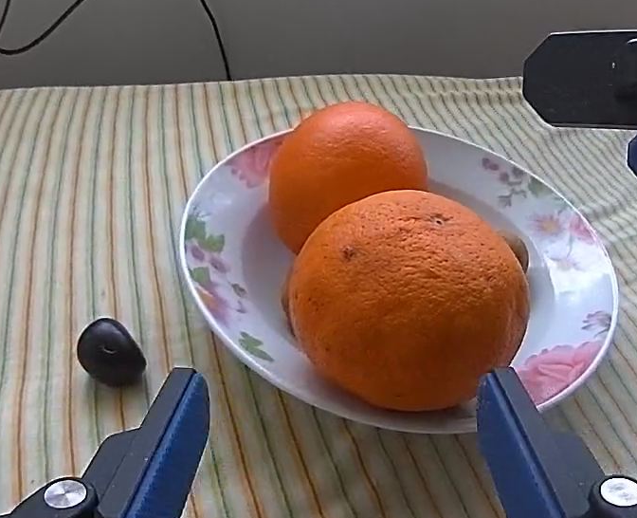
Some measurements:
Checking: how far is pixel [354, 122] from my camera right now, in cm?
Estimated at 22.0 cm.

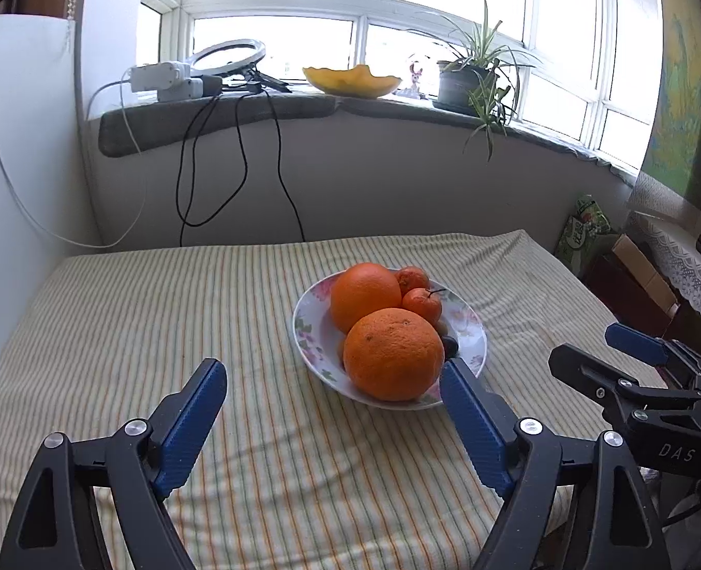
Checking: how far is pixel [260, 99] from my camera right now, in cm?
Estimated at 43.4 cm.

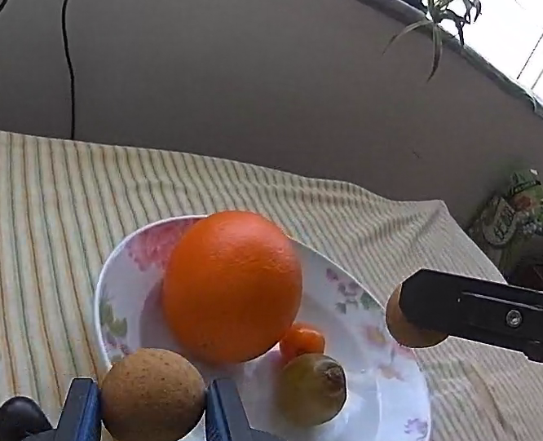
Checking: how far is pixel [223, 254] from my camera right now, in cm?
Estimated at 20.9 cm.

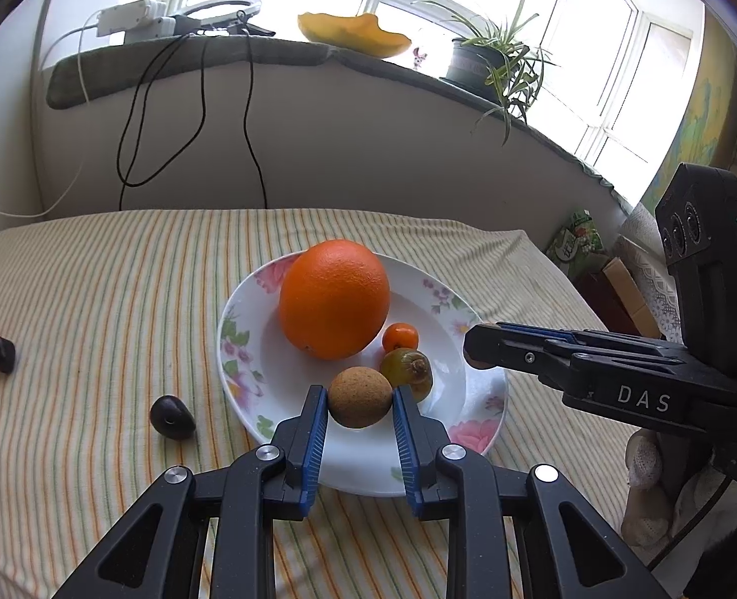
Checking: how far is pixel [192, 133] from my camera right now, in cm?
Estimated at 31.6 cm.

